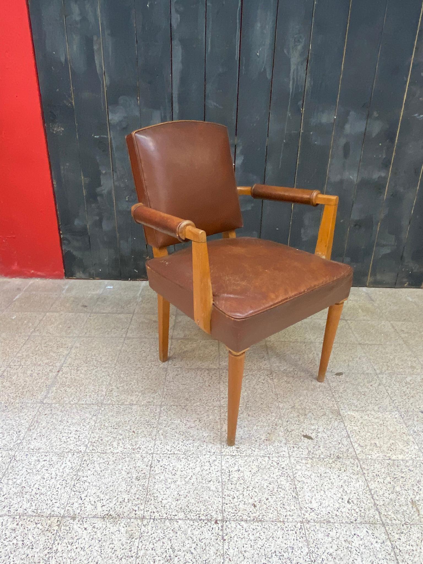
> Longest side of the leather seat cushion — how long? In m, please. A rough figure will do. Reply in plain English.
I'd say 0.6 meters.
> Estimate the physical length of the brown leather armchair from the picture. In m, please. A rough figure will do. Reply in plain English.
Probably 1.0 meters.
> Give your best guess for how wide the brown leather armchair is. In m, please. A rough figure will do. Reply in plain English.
About 0.6 meters.
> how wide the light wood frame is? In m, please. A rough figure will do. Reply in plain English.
I'd put it at 0.6 meters.
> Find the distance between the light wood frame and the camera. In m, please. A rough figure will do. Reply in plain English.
It's roughly 1.3 meters from the lens.
